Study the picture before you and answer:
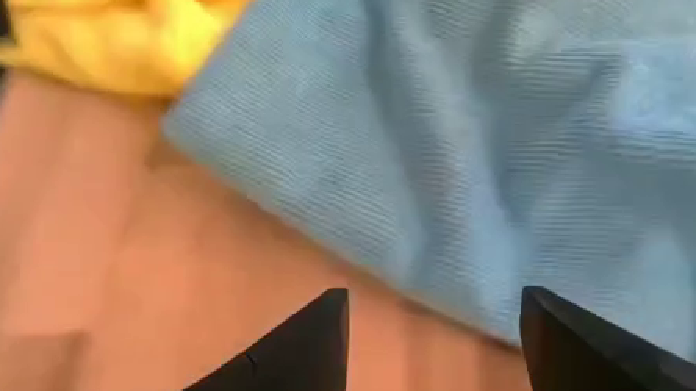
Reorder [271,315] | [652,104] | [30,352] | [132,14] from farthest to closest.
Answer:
[132,14]
[30,352]
[271,315]
[652,104]

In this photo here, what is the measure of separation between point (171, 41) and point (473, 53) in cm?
13.3

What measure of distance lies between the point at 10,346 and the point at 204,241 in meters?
0.088

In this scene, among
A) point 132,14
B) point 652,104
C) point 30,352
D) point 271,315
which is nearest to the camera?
point 652,104

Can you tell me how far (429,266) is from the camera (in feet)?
0.524

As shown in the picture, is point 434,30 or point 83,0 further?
point 83,0

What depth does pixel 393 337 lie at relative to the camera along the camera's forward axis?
16.3 centimetres

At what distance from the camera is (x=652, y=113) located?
14.8cm

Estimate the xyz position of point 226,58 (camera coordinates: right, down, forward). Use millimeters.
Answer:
(-45, -51, 198)

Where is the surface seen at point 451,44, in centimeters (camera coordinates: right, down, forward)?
(3.8, -5.5, 18.6)

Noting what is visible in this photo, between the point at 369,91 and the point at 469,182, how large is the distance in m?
0.057

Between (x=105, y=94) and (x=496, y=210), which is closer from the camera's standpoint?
(x=496, y=210)

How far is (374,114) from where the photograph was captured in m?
0.193

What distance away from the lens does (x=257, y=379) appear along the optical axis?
67mm

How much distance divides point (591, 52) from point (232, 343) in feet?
0.508

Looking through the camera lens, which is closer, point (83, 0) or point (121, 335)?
point (121, 335)

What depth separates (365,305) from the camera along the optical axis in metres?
0.170

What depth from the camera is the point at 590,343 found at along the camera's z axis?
0.073 m

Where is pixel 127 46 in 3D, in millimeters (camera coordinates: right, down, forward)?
(-100, -68, 245)

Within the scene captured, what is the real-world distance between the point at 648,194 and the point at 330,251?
10.5 centimetres

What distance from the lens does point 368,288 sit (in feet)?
0.567

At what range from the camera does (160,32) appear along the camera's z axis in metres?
0.236

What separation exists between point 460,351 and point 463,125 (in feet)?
0.247
